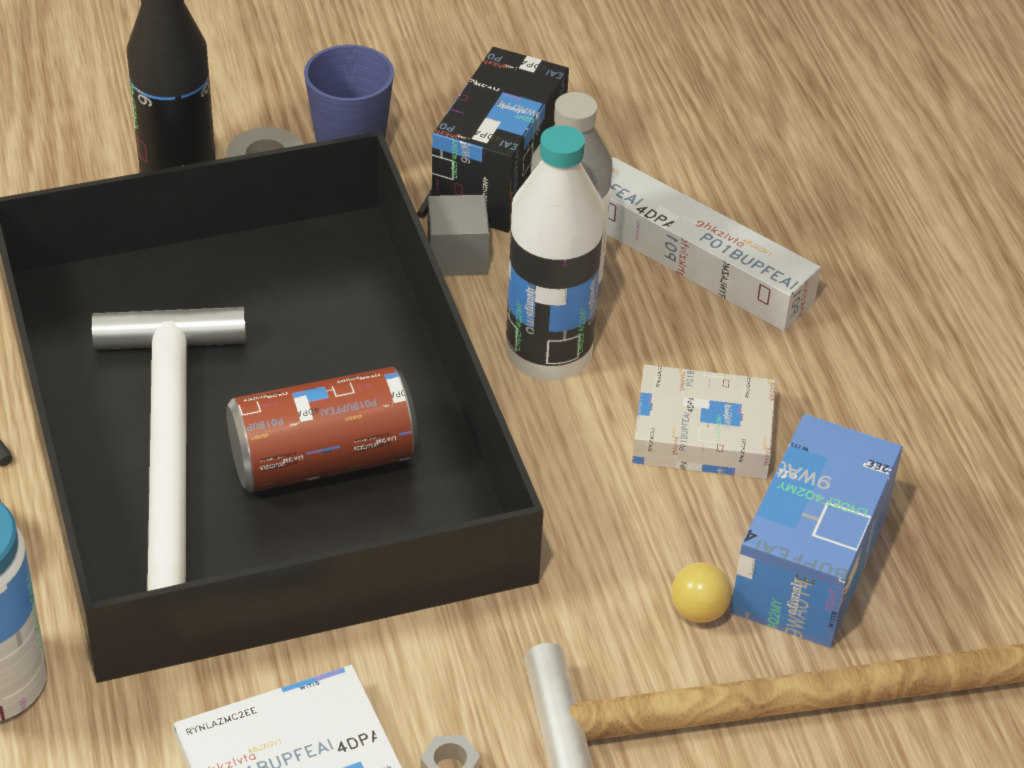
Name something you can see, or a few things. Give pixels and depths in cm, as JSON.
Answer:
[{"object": "hammer", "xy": [168, 413], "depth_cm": 159.3}, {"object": "box", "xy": [815, 530], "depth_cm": 148.0}]

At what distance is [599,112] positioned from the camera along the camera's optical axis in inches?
74.28

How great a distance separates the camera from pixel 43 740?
143.2 cm

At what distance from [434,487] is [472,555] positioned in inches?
4.26

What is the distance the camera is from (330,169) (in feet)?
5.737

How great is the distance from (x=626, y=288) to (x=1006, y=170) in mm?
350

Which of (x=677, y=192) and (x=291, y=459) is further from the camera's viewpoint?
(x=677, y=192)

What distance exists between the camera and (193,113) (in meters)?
1.719

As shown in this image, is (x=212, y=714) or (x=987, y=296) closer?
(x=212, y=714)

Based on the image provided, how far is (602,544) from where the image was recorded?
1.560 metres

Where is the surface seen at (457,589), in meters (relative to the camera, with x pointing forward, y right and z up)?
(1.512, -0.036, -0.137)

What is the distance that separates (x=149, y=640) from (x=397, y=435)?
0.227 m

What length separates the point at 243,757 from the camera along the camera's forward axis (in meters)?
1.406

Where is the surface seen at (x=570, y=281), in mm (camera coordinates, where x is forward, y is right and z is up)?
(1599, 41, 72)

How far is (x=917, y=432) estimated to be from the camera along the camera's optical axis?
1.645 metres

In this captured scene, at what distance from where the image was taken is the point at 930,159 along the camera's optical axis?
6.100 feet

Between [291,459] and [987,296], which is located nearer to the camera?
[291,459]

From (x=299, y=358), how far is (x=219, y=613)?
0.903 feet
